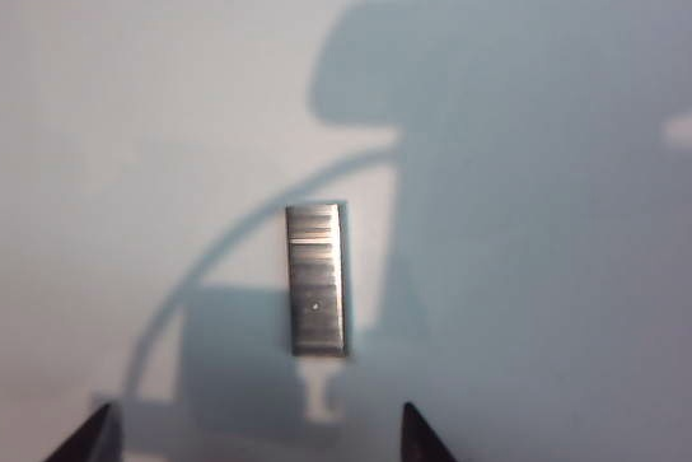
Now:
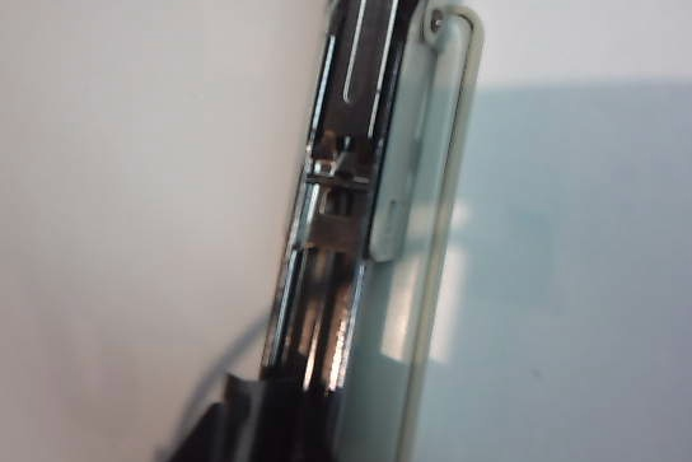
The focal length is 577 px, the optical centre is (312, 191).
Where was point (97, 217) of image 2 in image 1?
out of view
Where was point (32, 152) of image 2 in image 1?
out of view
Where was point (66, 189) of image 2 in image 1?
out of view
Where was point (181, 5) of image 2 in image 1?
out of view
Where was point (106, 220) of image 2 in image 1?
out of view
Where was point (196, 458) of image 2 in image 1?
on the gripper
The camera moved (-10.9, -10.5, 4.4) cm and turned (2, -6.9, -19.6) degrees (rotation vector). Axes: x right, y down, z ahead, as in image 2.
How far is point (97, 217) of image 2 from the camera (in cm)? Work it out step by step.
In image 1: out of view, so can't triangulate
Depth by eye: about 16.7 cm
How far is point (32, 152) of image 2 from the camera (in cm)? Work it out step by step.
In image 1: out of view, so can't triangulate
Depth by eye: about 17.7 cm
